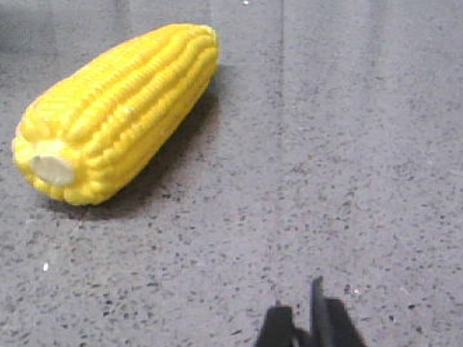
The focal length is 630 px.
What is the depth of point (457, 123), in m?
0.358
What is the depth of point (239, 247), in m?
0.252
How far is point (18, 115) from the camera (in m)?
0.346
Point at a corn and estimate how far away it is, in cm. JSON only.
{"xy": [94, 129], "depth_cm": 25.1}
